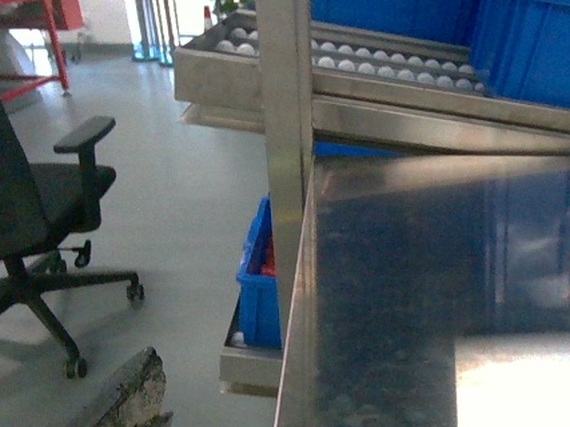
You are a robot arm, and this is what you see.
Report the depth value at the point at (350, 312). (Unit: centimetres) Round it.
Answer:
Approx. 42 cm.
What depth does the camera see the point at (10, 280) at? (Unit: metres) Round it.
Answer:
Approx. 1.66 m.
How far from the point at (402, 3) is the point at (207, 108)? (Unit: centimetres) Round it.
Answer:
Approx. 61 cm.
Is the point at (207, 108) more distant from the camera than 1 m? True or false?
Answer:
False.
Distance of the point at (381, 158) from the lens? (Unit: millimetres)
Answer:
Approx. 724 mm.
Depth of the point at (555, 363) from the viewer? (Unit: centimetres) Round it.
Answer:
Approx. 35 cm.
